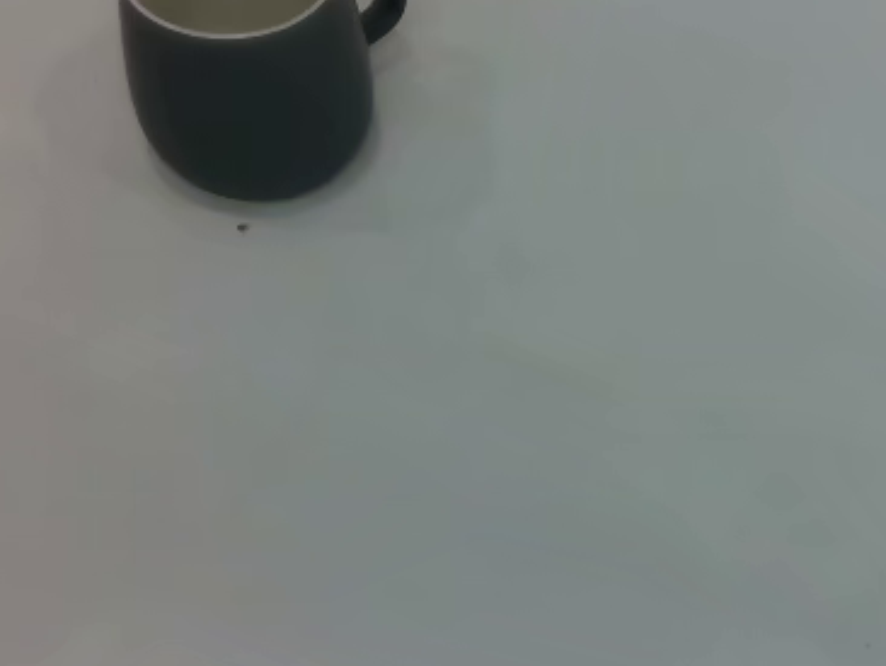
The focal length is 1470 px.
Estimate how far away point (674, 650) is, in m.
0.506
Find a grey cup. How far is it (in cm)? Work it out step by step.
Location: (245, 54)
Edges: (122, 34), (369, 64)
Span in pixels = √((369 - 122)² + (64 - 34)²) = 249 px
Real span ≈ 9.3 cm
Distance from the camera = focal length · real span / span in pixels = 1470 · 9.3 / 249 = 54.9 cm
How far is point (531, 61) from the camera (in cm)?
64.8
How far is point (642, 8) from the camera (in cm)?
66.9
